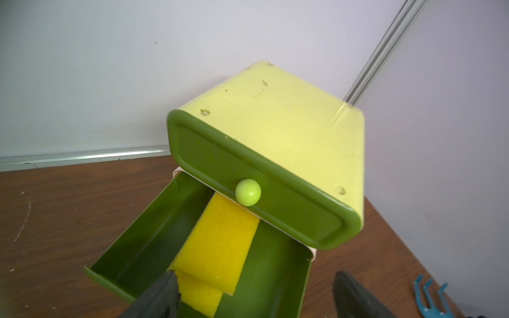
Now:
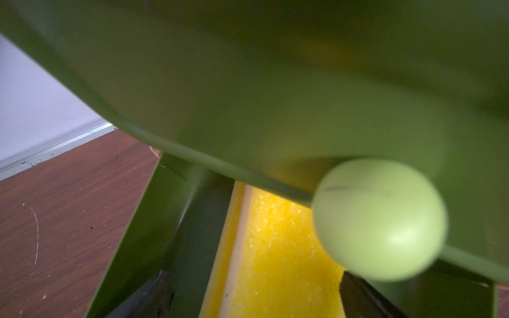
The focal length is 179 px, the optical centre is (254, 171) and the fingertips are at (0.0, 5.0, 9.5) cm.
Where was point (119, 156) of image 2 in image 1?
[119, 177]
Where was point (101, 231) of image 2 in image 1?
[85, 227]
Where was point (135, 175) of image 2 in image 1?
[127, 193]
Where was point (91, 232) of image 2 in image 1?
[77, 226]
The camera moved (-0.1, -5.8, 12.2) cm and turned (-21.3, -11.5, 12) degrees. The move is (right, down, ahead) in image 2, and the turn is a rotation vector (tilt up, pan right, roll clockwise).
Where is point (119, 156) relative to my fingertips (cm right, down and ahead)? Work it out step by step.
Match in image 1: (119, 177)
Lens distortion: small
With the camera's turn undone = (119, 177) rotated by (21.3, 11.5, -12) degrees = (163, 135)
Parallax in x = 163 - 119 = 44 px
Pixels from centre = 163 - 254 = -91 px
Depth = (focal length * move right - pixels from centre * move ahead) / parallax = (179 * (-0.1) - (-91) * 12.2) / 44 = (-17.9 - (-1110.2)) / 44 = 1092.3 / 44 = 24.8 cm
Right of the camera = (x - centre x) * depth / focal length = (119 - 254) * 24.8 / 179 = -18.7 cm
Down from the camera = (y - centre y) * depth / focal length = (156 - 171) * 24.8 / 179 = -2.1 cm
From the fingertips = (right, down, depth) - fingertips = (-18.7, -2.1, 24.8) - (0.0, 5.0, 9.5) = (-18.7, -7.1, 15.3) cm
Between the fingers? no
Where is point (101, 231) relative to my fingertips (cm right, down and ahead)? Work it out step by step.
Match in image 1: (85, 227)
Lens distortion: small
With the camera's turn undone = (85, 227) rotated by (21.3, 11.5, -12) degrees = (156, 180)
Parallax in x = 156 - 101 = 55 px
Pixels from centre = 156 - 254 = -98 px
Depth = (focal length * move right - pixels from centre * move ahead) / parallax = (179 * (-0.1) - (-98) * 12.2) / 55 = (-17.9 - (-1195.6)) / 55 = 1177.7 / 55 = 21.4 cm
Right of the camera: about -18.4 cm
Down from the camera: about 6.7 cm
From the fingertips = (right, down, depth) - fingertips = (-18.4, 6.7, 21.4) - (0.0, 5.0, 9.5) = (-18.4, 1.7, 11.9) cm
Between the fingers? no
